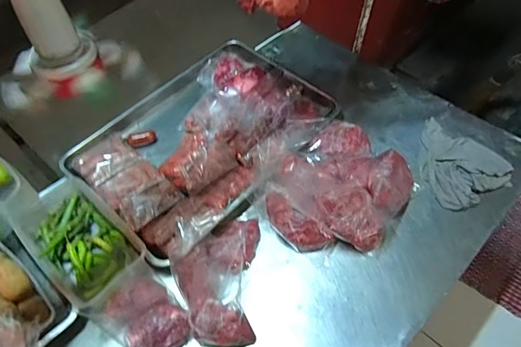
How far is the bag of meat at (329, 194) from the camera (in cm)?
79.8
